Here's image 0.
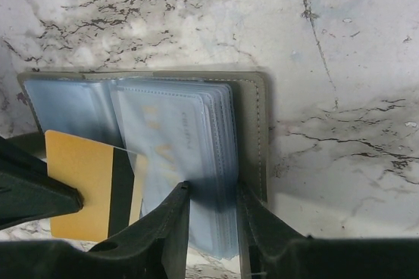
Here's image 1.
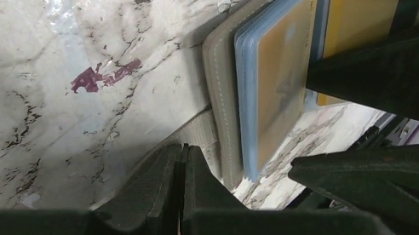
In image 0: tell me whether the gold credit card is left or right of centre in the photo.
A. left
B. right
A
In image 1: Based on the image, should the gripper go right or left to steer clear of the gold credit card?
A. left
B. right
A
